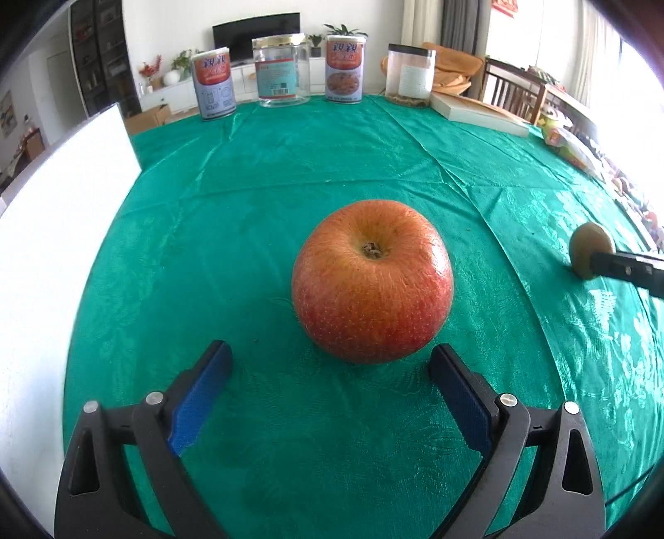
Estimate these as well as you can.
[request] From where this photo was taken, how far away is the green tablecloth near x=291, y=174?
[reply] 20.7 centimeters
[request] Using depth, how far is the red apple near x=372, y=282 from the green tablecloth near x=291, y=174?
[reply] 16.3 centimeters
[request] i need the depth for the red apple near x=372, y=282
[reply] 7.6 centimeters
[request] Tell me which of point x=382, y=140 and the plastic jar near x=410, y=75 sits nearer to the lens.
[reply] Point x=382, y=140
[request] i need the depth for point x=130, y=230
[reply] 17.1 centimeters
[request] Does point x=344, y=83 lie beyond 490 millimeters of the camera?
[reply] No
